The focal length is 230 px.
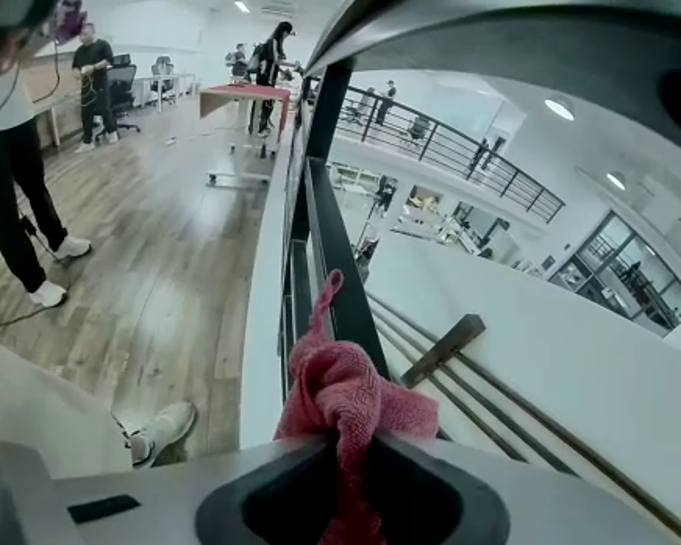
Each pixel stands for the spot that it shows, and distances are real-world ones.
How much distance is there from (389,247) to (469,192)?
10.765 ft

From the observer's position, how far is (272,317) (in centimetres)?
104.2

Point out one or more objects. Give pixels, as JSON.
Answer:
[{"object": "pink cloth", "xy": [336, 386]}]

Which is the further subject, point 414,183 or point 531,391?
point 414,183

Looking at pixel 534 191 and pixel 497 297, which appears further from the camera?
pixel 534 191

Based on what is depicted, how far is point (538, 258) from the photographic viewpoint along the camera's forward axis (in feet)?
21.215

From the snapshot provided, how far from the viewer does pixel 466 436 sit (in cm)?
150.6

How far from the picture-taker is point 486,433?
1.348 meters

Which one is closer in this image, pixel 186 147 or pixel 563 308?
pixel 563 308

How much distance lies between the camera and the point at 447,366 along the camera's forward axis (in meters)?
1.969

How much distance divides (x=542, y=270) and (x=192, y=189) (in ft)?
29.341

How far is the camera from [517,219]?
5847 millimetres

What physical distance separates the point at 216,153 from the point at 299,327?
3.095 metres

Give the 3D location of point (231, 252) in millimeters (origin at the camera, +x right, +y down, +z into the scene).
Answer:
(-671, -138, 1435)

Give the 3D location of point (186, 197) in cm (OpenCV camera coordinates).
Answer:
(-126.8, -65.5, 181.2)

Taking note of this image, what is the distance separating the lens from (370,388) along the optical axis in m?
0.094

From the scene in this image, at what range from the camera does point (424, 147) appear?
15.813 feet

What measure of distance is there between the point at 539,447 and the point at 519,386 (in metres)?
0.438
